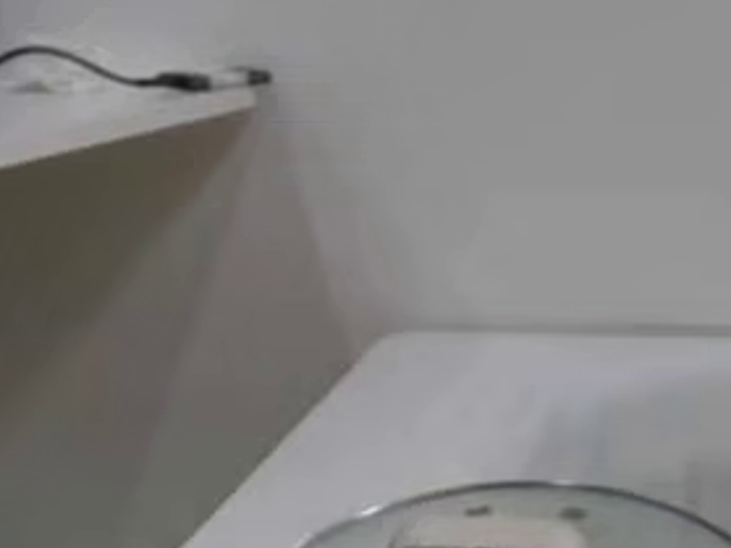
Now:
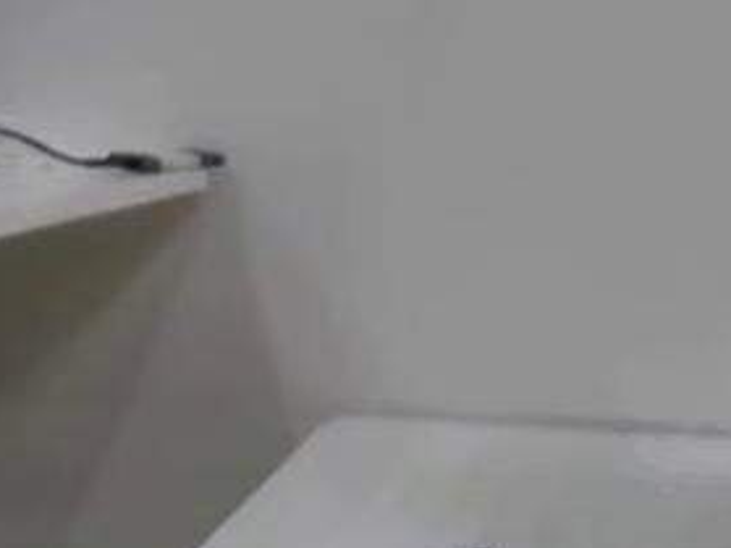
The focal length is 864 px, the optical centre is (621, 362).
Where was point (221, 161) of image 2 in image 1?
[269, 78]
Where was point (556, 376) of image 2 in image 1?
[610, 283]
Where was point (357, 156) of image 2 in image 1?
[401, 65]
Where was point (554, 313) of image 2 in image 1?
[605, 219]
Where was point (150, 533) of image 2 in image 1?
[223, 453]
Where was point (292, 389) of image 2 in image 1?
[349, 306]
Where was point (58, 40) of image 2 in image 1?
out of view
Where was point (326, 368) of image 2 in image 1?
[381, 284]
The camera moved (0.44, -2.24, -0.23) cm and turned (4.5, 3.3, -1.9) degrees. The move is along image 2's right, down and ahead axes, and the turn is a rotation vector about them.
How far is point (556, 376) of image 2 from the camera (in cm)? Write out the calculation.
Same point in image 1: (610, 283)
Lens distortion: small
With the camera's turn undone = (610, 283) rotated by (-4.5, -3.3, 1.9) degrees = (562, 350)
Disparity in y = 350 - 376 = -26 px
Pixels from centre = 350 - 362 = -12 px
Depth = (focal length * move down - pixels from centre * move ahead) / disparity = (864 * (-2.24) - (-12) * (-0.23)) / (-26) = (-1935.36 - 2.76) / (-26) = -1938.12 / (-26) = 74.5 cm
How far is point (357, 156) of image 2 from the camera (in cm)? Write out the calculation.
Same point in image 1: (401, 65)
Lens distortion: small
With the camera's turn undone = (401, 65) rotated by (-4.5, -3.3, 1.9) degrees = (362, 127)
Disparity in y = 127 - 156 = -29 px
Pixels from centre = 127 - 362 = -235 px
Depth = (focal length * move down - pixels from centre * move ahead) / disparity = (864 * (-2.24) - (-235) * (-0.23)) / (-29) = (-1935.36 - 54.05) / (-29) = -1989.41 / (-29) = 68.6 cm
